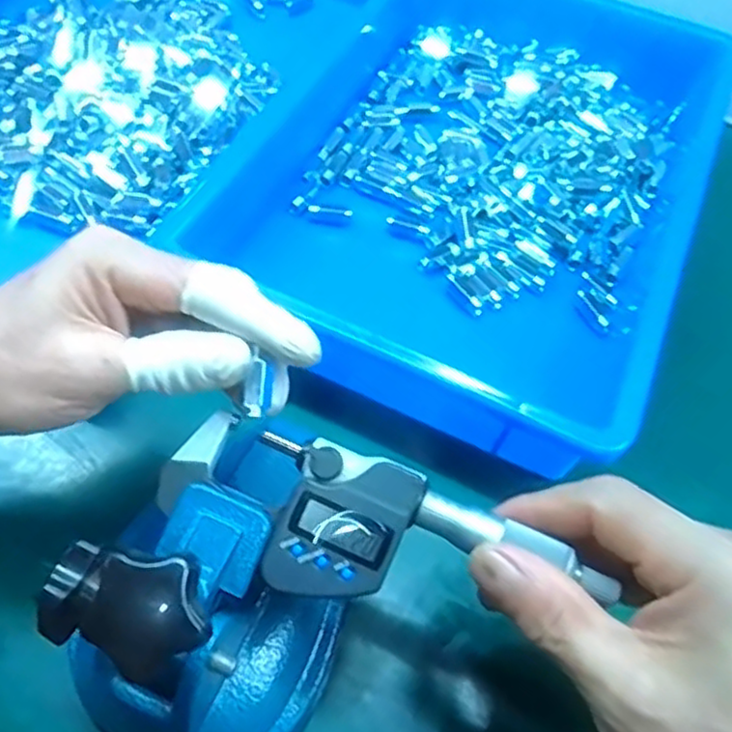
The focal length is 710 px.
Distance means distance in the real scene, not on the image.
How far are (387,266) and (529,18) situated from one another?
25.3 centimetres

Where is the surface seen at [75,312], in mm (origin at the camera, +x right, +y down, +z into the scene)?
(-104, -19, 249)

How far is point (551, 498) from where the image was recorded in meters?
0.253

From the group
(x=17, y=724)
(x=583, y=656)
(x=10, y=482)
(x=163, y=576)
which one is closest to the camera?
(x=163, y=576)

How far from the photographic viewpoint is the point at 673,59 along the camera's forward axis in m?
0.512

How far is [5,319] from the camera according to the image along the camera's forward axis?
0.245 meters

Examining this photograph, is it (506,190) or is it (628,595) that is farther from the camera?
(506,190)

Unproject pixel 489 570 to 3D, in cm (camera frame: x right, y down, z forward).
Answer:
(4.1, 6.8, 24.0)

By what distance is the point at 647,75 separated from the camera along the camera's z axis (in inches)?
20.56

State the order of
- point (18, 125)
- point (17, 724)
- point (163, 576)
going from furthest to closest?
point (18, 125) > point (17, 724) > point (163, 576)

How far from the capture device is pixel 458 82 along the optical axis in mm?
529

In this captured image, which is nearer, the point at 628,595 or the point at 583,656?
the point at 583,656

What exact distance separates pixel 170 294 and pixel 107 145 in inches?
9.12

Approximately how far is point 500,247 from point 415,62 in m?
0.192

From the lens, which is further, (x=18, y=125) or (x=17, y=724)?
(x=18, y=125)

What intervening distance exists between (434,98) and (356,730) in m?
0.415

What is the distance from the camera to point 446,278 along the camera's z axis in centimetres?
42.7

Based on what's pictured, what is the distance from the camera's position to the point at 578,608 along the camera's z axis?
0.758 feet

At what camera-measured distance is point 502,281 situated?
1.393ft

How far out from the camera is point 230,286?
0.262 metres

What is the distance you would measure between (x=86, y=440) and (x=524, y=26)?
44.0cm

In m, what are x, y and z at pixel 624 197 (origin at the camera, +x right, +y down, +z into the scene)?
(0.166, -0.109, 0.464)
